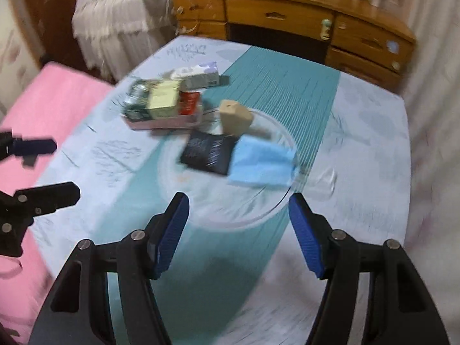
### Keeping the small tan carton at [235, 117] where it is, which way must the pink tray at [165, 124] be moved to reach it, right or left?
right

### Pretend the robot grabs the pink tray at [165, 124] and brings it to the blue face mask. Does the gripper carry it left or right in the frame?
right

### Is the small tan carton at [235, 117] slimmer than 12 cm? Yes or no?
yes

